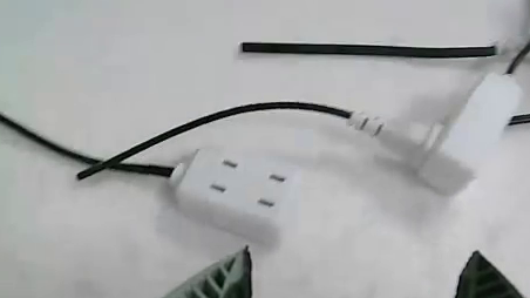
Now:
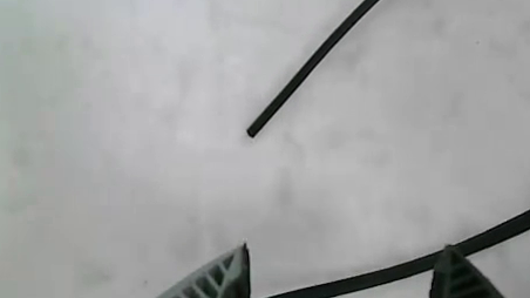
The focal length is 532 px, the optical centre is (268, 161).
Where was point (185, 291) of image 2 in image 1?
on the gripper
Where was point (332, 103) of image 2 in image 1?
out of view
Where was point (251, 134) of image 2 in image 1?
out of view
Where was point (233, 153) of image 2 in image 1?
out of view
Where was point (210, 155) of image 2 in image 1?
out of view
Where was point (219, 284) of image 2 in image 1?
on the gripper
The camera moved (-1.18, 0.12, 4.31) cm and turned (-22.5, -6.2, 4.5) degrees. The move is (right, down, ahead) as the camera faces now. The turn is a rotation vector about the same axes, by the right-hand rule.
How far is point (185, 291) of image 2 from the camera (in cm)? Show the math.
Match in image 1: it moves with the camera, so can't triangulate
Estimated depth ≈ 11.0 cm
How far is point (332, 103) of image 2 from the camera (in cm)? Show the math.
Match in image 1: out of view, so can't triangulate
Estimated depth ≈ 15.7 cm
